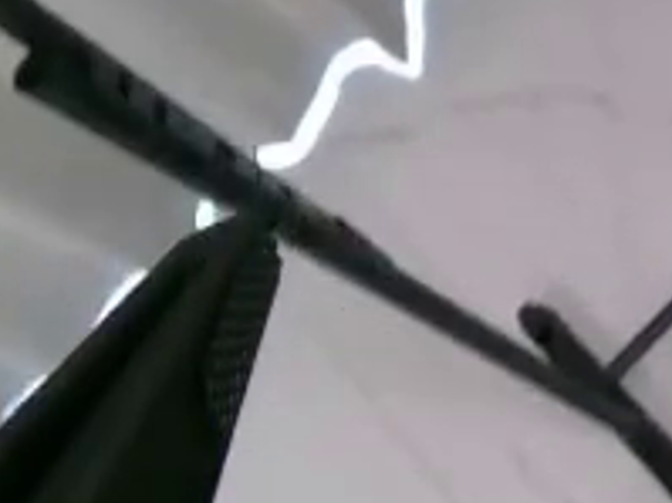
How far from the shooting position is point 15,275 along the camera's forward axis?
4.966ft

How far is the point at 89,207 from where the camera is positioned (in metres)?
1.482

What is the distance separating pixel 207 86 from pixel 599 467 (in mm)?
704

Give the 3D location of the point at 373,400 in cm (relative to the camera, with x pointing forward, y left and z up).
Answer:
(131.9, -4.9, -17.4)

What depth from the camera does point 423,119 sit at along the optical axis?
1.447m

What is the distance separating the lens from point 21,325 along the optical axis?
1569 mm

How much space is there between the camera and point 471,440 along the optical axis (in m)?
1.217

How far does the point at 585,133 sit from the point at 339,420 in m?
0.448

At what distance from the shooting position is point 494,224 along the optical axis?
1313mm

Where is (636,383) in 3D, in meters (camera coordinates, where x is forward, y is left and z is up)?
(1.117, -0.313, -0.138)

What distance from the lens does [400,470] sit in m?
1.258

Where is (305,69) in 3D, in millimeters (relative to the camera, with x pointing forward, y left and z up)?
(1528, 32, 244)

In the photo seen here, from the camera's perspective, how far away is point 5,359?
159.1 centimetres

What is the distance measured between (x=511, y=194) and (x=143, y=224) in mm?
499

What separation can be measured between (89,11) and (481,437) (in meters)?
0.647

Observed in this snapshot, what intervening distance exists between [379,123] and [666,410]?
0.590 meters

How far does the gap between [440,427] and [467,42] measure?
20.46 inches

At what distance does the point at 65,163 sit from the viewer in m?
1.441
